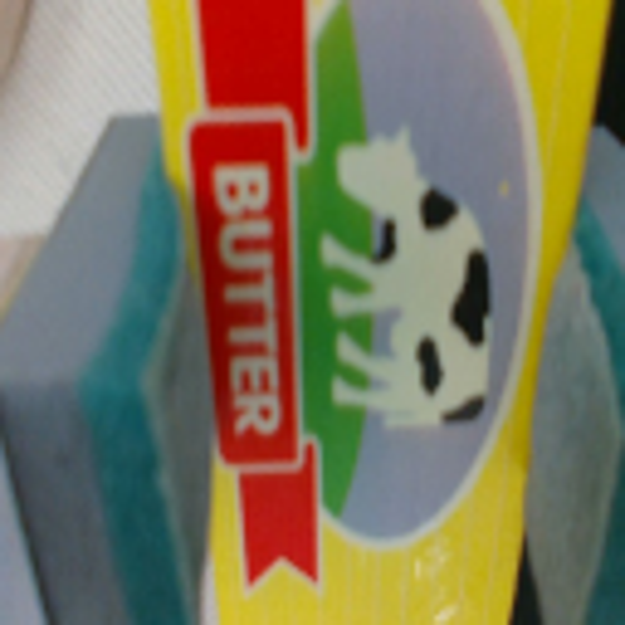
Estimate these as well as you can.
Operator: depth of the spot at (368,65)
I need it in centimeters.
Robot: ~5.6 cm
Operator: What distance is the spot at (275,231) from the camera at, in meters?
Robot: ~0.062 m
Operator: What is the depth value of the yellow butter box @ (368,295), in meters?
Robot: ~0.065 m
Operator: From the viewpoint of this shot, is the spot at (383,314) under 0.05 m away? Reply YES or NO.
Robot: NO
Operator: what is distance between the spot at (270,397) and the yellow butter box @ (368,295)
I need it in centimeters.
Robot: ~1.5 cm
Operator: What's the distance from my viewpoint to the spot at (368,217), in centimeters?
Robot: ~6.2 cm
